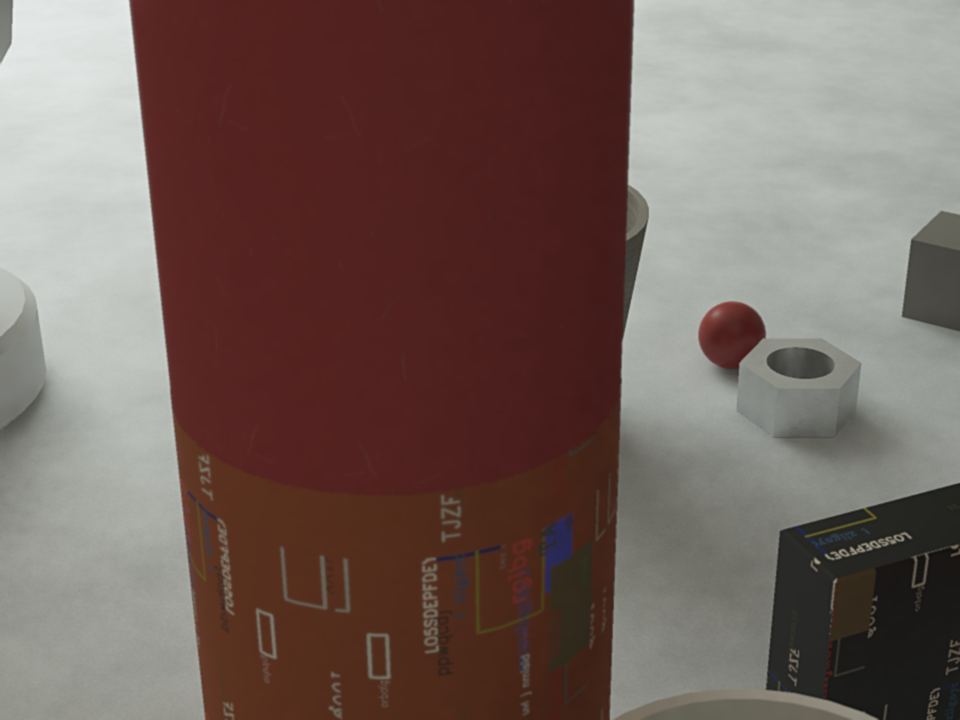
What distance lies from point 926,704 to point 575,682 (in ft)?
0.463

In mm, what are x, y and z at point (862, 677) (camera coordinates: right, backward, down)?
(95, -422, 79)

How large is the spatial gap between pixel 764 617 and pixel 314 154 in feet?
0.980

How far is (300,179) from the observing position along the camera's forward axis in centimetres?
27.0

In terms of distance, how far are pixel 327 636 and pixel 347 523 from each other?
0.026m

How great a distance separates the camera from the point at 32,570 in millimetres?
545

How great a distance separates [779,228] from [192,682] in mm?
393

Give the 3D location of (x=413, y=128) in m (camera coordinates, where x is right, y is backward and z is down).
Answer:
(-0.010, -0.265, -0.036)

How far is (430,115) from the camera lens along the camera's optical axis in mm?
264

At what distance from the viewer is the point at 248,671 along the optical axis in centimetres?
32.7

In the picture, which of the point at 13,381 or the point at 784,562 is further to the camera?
the point at 13,381

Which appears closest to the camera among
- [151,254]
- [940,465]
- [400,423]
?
[400,423]

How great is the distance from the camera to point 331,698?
0.319 m

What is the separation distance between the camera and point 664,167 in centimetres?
84.9

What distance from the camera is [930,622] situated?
1.390 feet

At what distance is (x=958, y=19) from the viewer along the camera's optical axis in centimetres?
106.5

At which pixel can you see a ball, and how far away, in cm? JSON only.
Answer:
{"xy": [730, 333], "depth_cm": 64.5}

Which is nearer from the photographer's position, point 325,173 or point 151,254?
point 325,173
